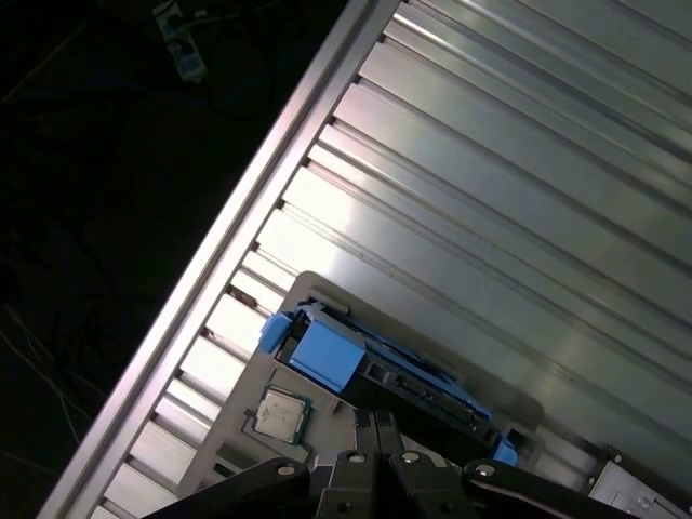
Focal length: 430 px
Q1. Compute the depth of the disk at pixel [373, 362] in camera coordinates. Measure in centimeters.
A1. ~18.4 centimeters

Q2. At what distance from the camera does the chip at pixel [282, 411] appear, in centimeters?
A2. ~31.7 centimeters

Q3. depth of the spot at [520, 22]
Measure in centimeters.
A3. ~34.4 centimeters

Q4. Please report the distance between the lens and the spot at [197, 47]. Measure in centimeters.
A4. ~115.6 centimeters

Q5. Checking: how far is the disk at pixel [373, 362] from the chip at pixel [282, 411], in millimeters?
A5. ~160 millimeters

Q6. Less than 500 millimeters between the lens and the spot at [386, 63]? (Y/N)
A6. Y

